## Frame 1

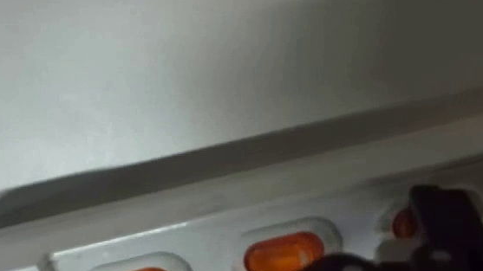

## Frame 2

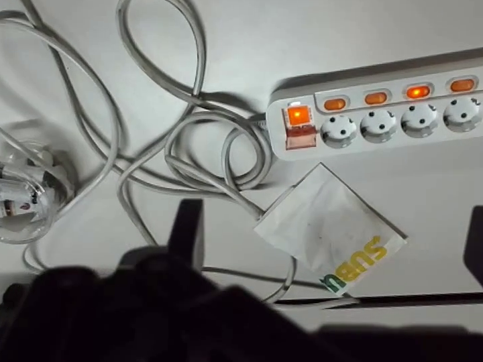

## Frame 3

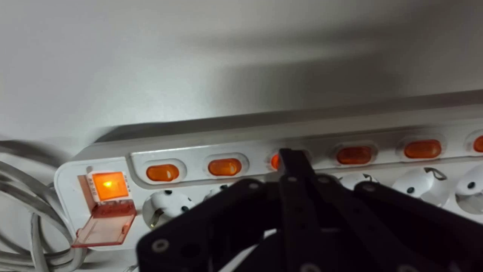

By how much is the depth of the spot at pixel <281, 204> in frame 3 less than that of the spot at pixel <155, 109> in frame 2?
49 centimeters
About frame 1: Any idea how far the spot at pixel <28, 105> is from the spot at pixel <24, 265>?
5 centimeters
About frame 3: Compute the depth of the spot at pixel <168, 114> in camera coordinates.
21 centimeters
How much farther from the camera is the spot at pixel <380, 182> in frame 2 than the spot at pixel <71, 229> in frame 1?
40 centimeters
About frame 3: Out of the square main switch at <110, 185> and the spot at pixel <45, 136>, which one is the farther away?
the spot at pixel <45, 136>
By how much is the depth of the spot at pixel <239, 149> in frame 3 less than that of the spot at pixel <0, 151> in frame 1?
3 centimeters
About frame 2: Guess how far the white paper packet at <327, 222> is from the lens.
63 centimeters
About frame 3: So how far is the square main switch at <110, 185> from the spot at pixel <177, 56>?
10 centimeters
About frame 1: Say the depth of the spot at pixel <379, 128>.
20 centimeters
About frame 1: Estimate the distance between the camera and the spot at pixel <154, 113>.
20 centimeters
